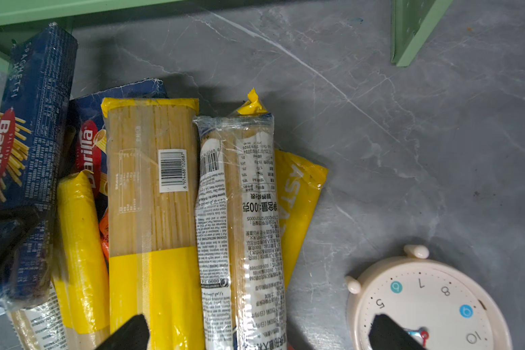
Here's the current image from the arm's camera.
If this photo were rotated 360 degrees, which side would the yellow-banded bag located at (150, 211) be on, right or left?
left

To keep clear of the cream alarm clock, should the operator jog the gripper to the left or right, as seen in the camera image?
left

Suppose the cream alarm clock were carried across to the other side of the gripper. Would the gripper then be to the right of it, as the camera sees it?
yes

